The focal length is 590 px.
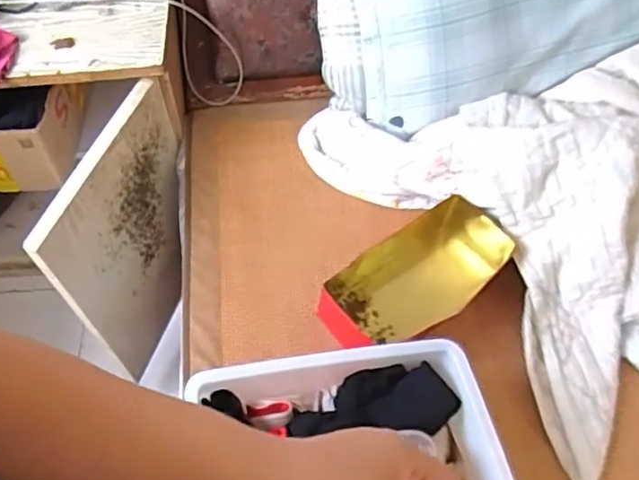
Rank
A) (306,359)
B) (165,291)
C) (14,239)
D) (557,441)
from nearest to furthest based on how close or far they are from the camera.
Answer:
(306,359)
(557,441)
(165,291)
(14,239)

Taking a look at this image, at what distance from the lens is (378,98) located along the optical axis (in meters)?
1.020

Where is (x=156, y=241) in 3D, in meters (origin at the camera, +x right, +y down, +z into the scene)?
(-0.315, 0.002, 1.114)

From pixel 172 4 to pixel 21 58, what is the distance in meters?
0.277

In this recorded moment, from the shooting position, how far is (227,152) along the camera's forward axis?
108.2cm

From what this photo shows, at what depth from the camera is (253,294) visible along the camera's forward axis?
95.0 cm

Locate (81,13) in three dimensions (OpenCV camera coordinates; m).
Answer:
(-0.418, -0.397, 0.951)

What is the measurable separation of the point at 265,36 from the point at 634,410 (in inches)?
32.58

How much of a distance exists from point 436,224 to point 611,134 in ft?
0.917

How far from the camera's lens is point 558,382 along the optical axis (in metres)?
0.907

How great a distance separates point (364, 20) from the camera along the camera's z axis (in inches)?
38.13

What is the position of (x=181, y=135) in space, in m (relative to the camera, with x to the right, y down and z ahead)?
(-0.266, -0.201, 1.099)

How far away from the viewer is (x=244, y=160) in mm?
1083

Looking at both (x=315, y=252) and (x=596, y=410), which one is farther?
(x=315, y=252)

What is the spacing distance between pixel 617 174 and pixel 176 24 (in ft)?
2.449

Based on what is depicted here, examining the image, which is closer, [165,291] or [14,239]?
[165,291]

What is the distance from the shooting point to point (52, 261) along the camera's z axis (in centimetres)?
81.9

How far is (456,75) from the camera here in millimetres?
982

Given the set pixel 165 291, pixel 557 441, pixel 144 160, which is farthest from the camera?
pixel 165 291

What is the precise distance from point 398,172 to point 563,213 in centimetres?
24.4

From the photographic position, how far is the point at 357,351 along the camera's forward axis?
803mm

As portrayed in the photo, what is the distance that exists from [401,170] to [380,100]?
0.429 feet
